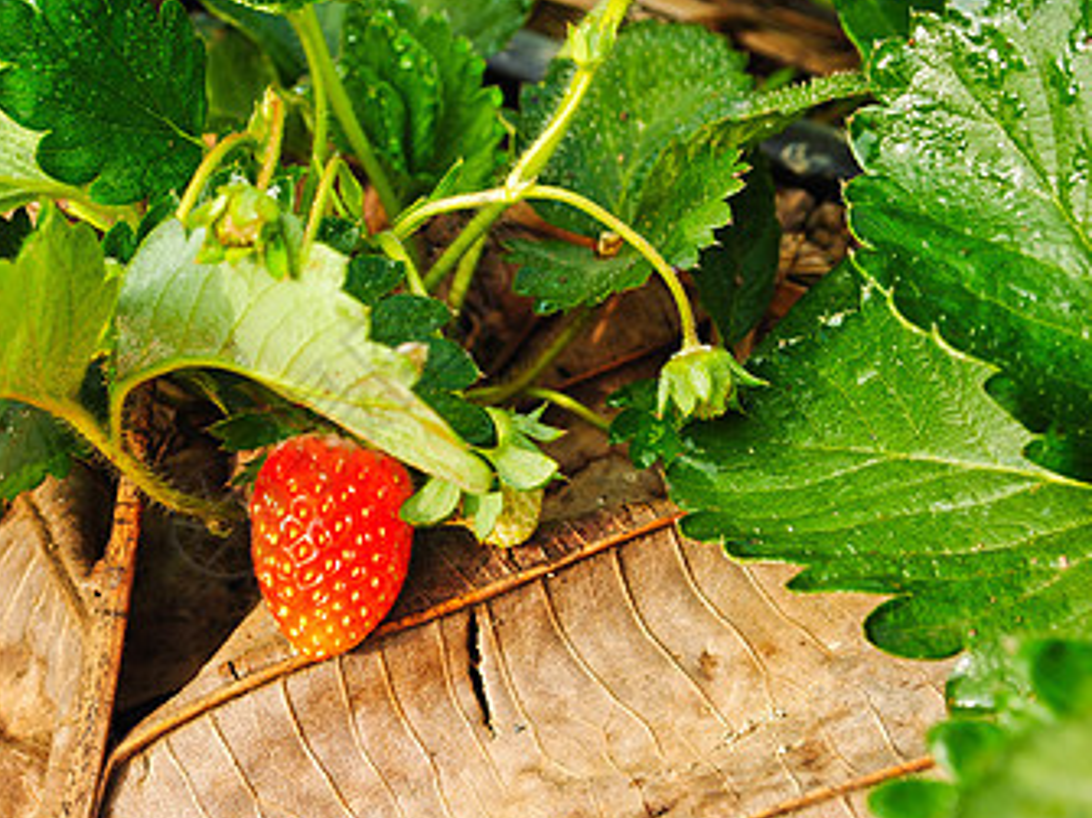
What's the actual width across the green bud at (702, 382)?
0.013 meters

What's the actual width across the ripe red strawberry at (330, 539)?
0.024 meters

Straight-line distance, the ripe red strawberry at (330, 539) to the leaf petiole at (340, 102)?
0.074 meters

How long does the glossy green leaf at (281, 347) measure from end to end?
0.055 meters

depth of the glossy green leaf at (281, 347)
0.269 meters

